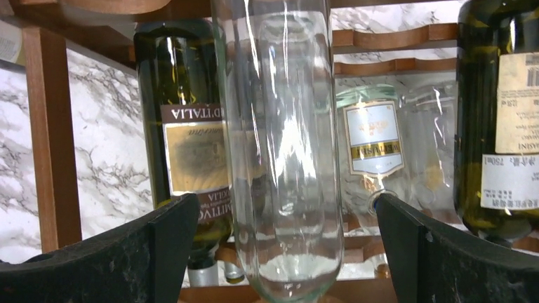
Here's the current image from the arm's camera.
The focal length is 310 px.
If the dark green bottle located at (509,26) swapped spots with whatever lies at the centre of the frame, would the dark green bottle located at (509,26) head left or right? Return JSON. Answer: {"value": "left"}
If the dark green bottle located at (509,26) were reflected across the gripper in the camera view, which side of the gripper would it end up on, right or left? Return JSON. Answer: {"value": "left"}
